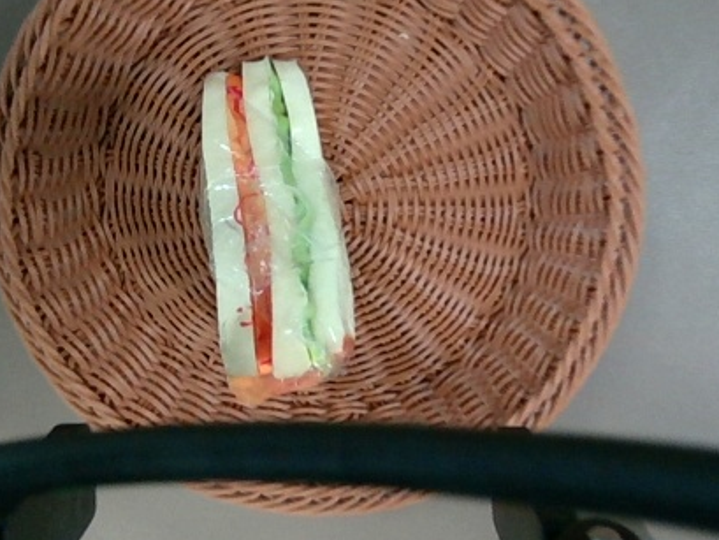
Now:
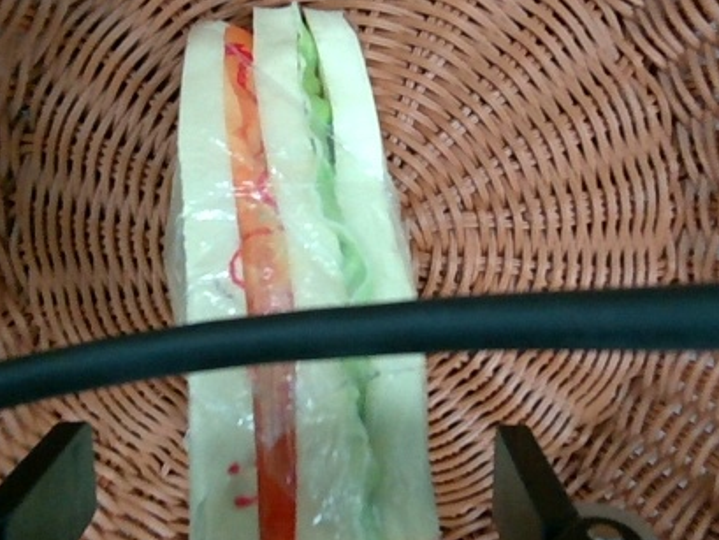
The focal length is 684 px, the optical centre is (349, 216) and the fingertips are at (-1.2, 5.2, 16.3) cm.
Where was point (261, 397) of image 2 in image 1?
[251, 272]
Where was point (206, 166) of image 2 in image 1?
[219, 160]
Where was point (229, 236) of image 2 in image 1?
[233, 198]
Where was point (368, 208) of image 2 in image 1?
[310, 176]
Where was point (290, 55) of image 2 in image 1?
[265, 91]
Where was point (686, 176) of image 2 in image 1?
[531, 144]
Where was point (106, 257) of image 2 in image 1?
[164, 224]
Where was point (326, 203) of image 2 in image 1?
[285, 176]
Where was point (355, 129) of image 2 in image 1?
[304, 132]
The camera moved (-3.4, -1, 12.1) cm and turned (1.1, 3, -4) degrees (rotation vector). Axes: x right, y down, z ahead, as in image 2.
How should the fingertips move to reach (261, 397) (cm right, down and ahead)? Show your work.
Match in image 1: (251, 272)
Lens distortion: small
Corrected for the turn = (251, 272) rotated by (-1.1, -3, 4) degrees = (210, 277)
Shift in y = 277 − 397 = -120 px
Pixels from centre = 277 − 216 = 61 px
Depth = (focal length × move down − pixels from centre × move ahead) ÷ shift = (684 × (-1) − 61 × 12.1) ÷ (-120) = (-684 − 738.1) ÷ (-120) = -1422.1 ÷ (-120) = 11.9 cm
Right of the camera = (x − centre x) × depth ÷ focal length = (261 − 349) × 11.9 ÷ 684 = -1.5 cm
Down from the camera = (y − centre y) × depth ÷ focal length = (397 − 216) × 11.9 ÷ 684 = 3.1 cm
From the fingertips = (right, down, depth) − fingertips = (-1.5, 3.1, 11.9) − (-1.2, 5.2, 16.3) = (-0.3, -2.1, -4.4) cm
Between the fingers? no
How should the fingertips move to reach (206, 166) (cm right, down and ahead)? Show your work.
Match in image 1: (219, 160)
Lens distortion: small, but the point shifts too little to triangulate reliably
Estimated depth ≈ 16.1 cm
Right of the camera = (x − centre x) × depth ÷ focal length = (206 − 349) × 16.1 ÷ 684 = -3.4 cm
Down from the camera = (y − centre y) × depth ÷ focal length = (166 − 216) × 16.1 ÷ 684 = -1.2 cm
From the fingertips = (right, down, depth) − fingertips = (-3.4, -1.2, 16.1) − (-1.2, 5.2, 16.3) = (-2.2, -6.4, -0.2) cm
Between the fingers? no
